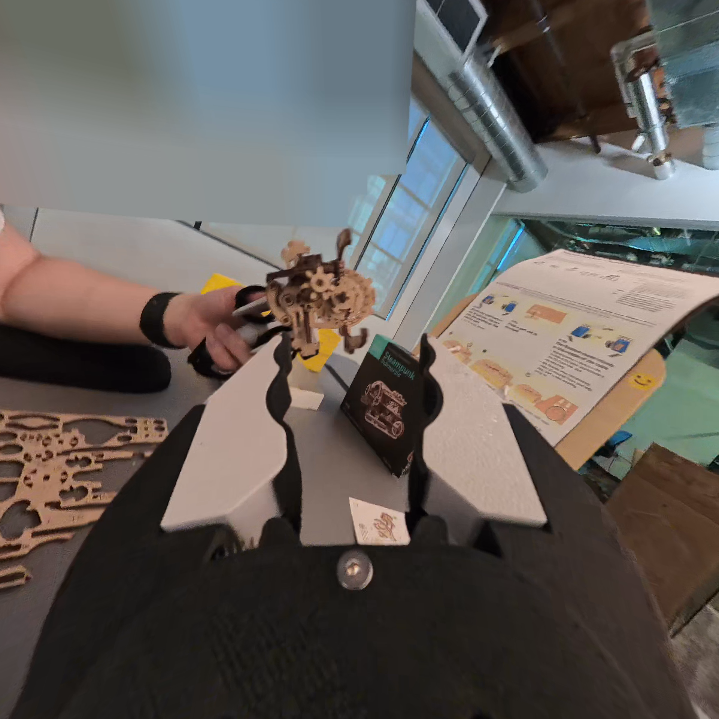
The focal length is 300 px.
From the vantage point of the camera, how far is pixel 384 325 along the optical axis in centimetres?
383.8

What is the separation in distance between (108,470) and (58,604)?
0.892 ft

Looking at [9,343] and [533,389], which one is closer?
[9,343]

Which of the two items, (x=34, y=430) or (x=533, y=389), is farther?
(x=533, y=389)

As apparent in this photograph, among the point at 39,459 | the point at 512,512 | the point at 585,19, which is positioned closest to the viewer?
the point at 512,512

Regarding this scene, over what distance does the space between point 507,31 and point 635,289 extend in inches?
122.17

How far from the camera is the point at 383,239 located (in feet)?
11.249

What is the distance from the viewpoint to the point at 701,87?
5.406 feet

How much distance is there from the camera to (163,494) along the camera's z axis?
6.6 centimetres

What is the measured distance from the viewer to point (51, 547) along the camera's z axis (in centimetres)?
19.3

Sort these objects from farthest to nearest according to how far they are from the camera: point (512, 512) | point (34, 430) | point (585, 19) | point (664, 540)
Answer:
point (585, 19) → point (664, 540) → point (34, 430) → point (512, 512)

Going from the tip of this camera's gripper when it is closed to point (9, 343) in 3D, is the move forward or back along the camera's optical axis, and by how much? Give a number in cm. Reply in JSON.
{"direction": "forward", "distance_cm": 15.9}

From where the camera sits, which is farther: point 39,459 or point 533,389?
point 533,389

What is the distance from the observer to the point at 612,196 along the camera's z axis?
253.0 cm

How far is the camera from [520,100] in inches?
119.48

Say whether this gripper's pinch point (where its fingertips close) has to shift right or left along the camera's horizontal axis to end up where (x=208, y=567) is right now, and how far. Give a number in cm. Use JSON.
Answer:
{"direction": "left", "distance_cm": 2.4}

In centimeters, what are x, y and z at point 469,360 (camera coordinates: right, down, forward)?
(19.4, 0.2, 53.1)

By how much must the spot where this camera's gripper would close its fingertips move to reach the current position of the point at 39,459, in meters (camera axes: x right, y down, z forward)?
(-0.249, 0.091, 0.083)

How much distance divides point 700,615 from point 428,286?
11.793 feet

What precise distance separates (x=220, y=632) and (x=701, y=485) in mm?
2827

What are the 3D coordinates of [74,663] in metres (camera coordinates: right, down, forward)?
(-0.041, 0.044, 0.044)

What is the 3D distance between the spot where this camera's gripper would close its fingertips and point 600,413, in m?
0.388

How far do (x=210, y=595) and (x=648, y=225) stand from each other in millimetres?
3436

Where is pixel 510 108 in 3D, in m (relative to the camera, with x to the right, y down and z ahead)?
(1.283, -2.134, 2.568)

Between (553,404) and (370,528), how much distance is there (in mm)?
292

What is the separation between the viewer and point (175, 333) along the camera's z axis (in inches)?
12.64

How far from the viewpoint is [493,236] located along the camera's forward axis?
3.597 metres
